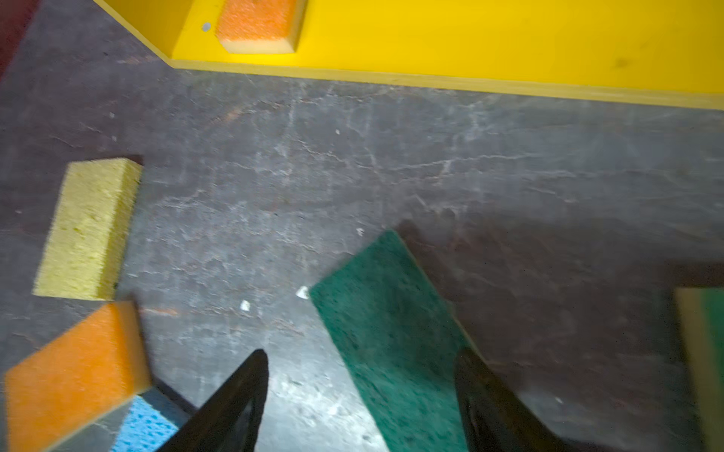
Estimate how far the spot at (x=468, y=135) lies from the dark green sponge seen at (x=391, y=325) in the physical scene.
(A) 0.041m
(B) 0.074m
(C) 0.134m
(D) 0.240m
Answer: C
Identify whichever of the spot at (x=356, y=30) and the dark green sponge seen at (x=391, y=325) lies farther from the camera.
(A) the dark green sponge seen at (x=391, y=325)
(B) the spot at (x=356, y=30)
Answer: B
distance from camera to the spot at (x=272, y=162)?
(A) 0.428m
(B) 0.108m
(C) 0.215m
(D) 0.850m
Answer: C
Guess how far the spot at (x=72, y=294) is from the lens.
(A) 0.216m
(B) 0.105m
Answer: A
Work out how far the spot at (x=194, y=209) is from the spot at (x=418, y=163).
(A) 0.316m
(B) 0.513m
(C) 0.194m
(D) 0.834m
Answer: C
Is the spot at (x=418, y=163) nearer the camera than the spot at (x=194, y=209), or is it the reverse?
(A) the spot at (x=194, y=209)
(B) the spot at (x=418, y=163)
Answer: B
How far is the spot at (x=468, y=135) from me, looking through this camera?
(A) 0.181m
(B) 0.098m
Answer: A
